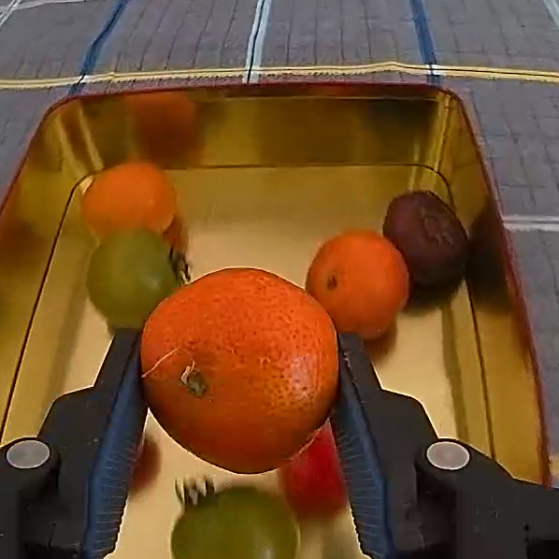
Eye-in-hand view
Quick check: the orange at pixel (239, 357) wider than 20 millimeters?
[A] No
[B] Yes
B
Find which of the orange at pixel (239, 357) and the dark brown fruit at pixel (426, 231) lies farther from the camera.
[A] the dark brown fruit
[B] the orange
A
